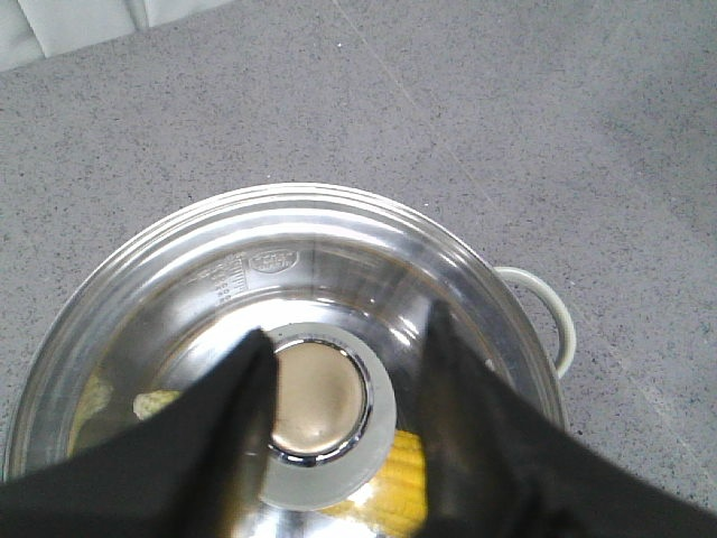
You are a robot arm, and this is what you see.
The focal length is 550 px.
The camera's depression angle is 64 degrees.
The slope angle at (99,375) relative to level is 79 degrees.
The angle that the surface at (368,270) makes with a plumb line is 21 degrees.
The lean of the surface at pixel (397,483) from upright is 79 degrees.
